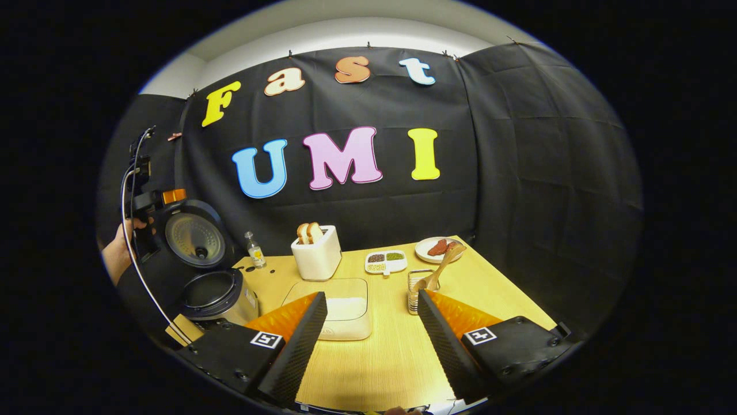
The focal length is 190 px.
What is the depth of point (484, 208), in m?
0.973
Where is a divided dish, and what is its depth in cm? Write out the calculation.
Location: (386, 261)
Endpoints: (364, 266), (406, 260)
Span in pixels = sqrt((406 - 364)**2 + (266 - 260)**2) = 42 px
Actual span ~ 16.0 cm
Depth = focal length * actual span / span in pixels = 190 * 16.0 / 42 = 72.4 cm
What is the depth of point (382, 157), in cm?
87.2
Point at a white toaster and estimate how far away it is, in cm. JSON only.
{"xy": [315, 257], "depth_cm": 58.7}
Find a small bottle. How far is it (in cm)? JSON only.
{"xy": [254, 251], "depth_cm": 69.6}
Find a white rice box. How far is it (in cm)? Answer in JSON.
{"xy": [345, 314], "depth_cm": 41.8}
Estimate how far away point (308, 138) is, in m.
0.791
